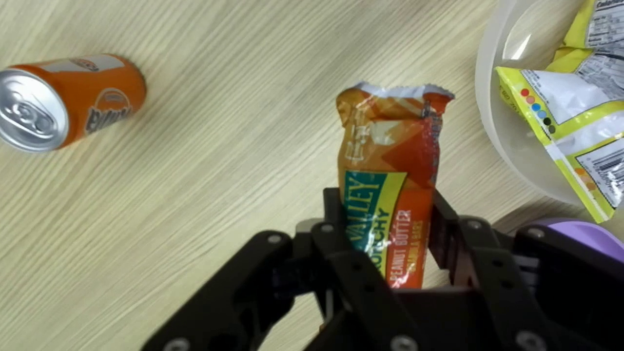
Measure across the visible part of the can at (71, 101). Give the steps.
True span ≈ 5.8 cm
Opposite edges: (66, 58), (76, 140)
Span in the image = √((76 − 66)² + (140 − 58)²) = 83 px
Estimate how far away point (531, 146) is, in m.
0.28
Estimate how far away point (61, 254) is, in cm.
39.0
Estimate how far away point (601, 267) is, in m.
0.10
